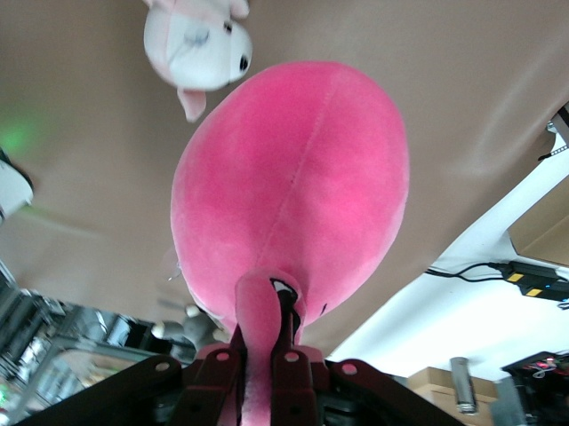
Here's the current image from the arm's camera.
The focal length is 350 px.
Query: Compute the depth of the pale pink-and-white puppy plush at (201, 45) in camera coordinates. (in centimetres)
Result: approx. 37.2 centimetres
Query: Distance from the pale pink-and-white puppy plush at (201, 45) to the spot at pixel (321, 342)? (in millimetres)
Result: approx. 1109 millimetres
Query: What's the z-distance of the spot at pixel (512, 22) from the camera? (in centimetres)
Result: approx. 42.7 centimetres
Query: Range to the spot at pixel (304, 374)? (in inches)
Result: approx. 4.3 inches
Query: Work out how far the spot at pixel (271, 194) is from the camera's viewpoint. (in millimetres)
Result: approx. 169 millimetres
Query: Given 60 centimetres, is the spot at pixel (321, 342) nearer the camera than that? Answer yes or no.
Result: no
